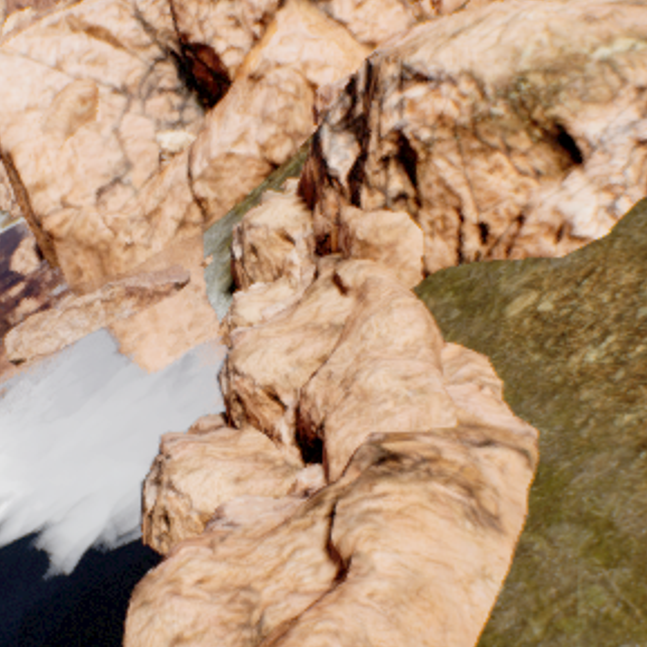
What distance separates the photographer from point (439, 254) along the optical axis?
26969 mm

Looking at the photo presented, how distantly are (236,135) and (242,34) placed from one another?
33.5 ft

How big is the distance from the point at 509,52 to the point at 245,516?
691 inches

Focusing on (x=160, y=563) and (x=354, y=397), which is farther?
(x=354, y=397)

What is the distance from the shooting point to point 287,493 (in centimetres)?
1998

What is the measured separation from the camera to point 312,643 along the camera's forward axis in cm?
1092

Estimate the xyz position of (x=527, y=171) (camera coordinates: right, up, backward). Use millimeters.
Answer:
(6344, 4848, -25015)

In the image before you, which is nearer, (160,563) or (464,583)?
(464,583)

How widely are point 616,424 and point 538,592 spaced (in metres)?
4.36

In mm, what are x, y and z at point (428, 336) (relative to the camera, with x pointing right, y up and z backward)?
(2839, -438, -21263)

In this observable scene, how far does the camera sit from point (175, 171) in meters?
58.8

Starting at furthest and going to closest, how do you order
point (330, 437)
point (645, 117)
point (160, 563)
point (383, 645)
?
1. point (645, 117)
2. point (330, 437)
3. point (160, 563)
4. point (383, 645)

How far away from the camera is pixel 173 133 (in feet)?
207

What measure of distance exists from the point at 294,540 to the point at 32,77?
194ft

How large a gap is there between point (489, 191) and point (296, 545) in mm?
15079

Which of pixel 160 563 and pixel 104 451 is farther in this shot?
pixel 104 451

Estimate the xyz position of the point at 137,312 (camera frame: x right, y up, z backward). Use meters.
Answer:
(-12.17, 0.71, -45.14)

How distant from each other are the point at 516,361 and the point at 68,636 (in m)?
15.2

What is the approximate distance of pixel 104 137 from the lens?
6262cm

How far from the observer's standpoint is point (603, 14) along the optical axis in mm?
26694

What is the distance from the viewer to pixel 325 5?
60.0 metres

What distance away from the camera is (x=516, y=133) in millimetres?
24775

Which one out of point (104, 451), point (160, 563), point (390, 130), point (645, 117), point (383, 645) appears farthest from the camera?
point (104, 451)
